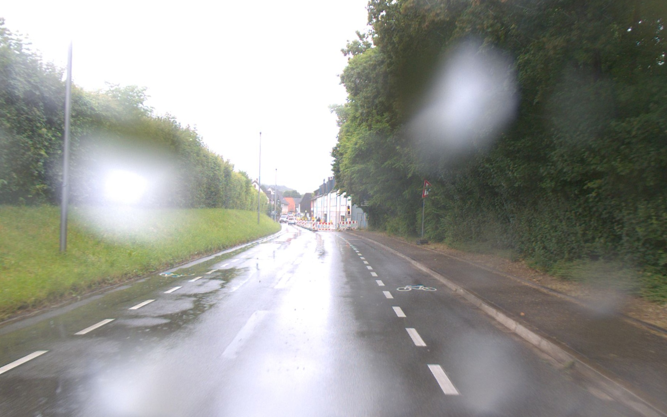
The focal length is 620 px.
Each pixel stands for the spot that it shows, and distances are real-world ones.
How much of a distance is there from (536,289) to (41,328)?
28.4ft

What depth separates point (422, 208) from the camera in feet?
101

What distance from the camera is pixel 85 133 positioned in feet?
63.4

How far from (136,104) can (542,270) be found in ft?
52.1

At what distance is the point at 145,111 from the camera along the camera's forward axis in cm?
2340

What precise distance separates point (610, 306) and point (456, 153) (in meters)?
15.3

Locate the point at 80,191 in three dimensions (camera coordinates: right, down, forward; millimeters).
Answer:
(-8340, -553, 20675)

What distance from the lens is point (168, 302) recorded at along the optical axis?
10.5 metres

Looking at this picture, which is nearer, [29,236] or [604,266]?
[604,266]

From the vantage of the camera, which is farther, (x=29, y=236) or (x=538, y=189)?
(x=538, y=189)

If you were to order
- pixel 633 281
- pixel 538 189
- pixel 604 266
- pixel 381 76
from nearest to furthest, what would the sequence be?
1. pixel 633 281
2. pixel 604 266
3. pixel 538 189
4. pixel 381 76

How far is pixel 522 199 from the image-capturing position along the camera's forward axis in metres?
16.5

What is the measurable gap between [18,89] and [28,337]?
796 cm

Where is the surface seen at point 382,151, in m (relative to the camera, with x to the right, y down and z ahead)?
(2.49, -2.75, 31.35)

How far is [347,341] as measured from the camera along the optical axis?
7.39 m

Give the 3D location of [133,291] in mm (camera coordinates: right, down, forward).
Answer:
(-4769, 1897, 14911)

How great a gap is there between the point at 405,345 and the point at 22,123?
1235 cm

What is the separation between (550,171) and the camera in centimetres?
1227

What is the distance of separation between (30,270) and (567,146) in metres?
9.42

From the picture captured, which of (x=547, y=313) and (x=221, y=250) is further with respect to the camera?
(x=221, y=250)

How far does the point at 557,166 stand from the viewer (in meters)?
12.2

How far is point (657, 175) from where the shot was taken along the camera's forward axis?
9.22 metres

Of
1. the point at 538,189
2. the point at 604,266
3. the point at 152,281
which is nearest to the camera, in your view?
the point at 604,266
